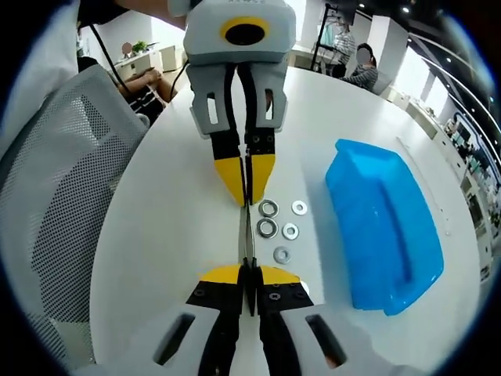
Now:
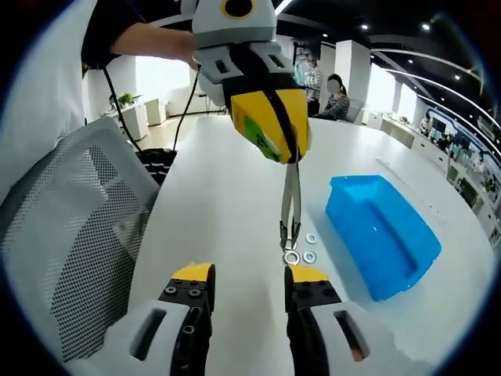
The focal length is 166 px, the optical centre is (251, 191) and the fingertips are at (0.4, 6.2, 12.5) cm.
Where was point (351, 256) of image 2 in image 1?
[342, 243]
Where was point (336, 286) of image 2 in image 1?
[309, 285]
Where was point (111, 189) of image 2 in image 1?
[98, 138]
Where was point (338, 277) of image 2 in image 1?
[319, 266]
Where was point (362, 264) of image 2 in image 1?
[351, 259]
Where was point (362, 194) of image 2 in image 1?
[372, 170]
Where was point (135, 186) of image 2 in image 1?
[123, 132]
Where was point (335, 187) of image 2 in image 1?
[341, 152]
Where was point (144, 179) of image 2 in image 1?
[133, 126]
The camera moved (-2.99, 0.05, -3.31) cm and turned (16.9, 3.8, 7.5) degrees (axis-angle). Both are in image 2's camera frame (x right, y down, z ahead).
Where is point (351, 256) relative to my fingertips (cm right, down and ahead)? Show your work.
Same point in image 1: (342, 243)
Lens distortion: too large to triangulate
Estimated depth ≈ 16.0 cm
Right of the camera ≈ 11.9 cm
Down from the camera ≈ 7.8 cm
Offset = (right, down, depth) - fingertips = (11.9, 7.8, 16.0) - (0.4, 6.2, 12.5) = (11.5, 1.6, 3.5) cm
Between the fingers? no
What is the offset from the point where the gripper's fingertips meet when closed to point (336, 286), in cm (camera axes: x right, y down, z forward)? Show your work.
Same point in image 1: (309, 285)
Lens distortion: too large to triangulate
Estimated depth ≈ 13.3 cm
Right of the camera ≈ 8.7 cm
Down from the camera ≈ 9.7 cm
Offset = (right, down, depth) - fingertips = (8.7, 9.7, 13.3) - (0.4, 6.2, 12.5) = (8.3, 3.5, 0.8) cm
Between the fingers? no
